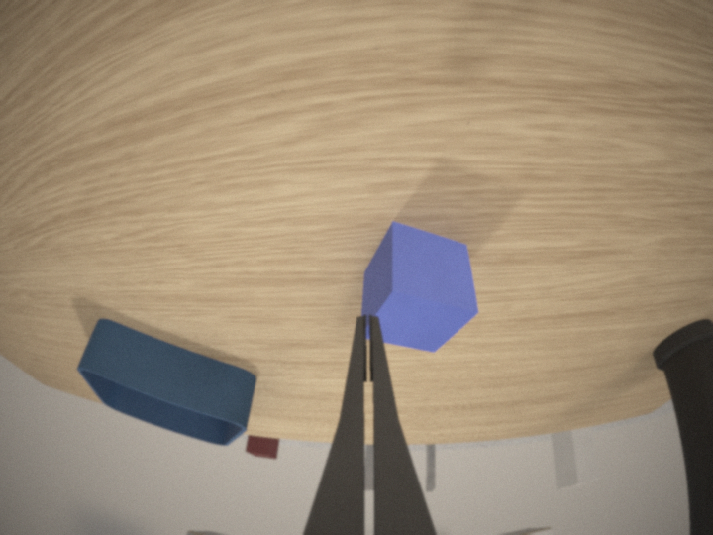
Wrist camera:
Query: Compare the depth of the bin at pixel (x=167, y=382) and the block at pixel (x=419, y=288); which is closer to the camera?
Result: the block
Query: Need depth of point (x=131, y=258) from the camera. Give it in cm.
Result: 23.3 cm
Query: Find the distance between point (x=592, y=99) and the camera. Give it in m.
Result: 0.122 m
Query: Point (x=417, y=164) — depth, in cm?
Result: 16.2 cm
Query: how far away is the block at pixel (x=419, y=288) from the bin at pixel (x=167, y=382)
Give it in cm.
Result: 29.5 cm
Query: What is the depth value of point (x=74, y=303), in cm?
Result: 30.4 cm
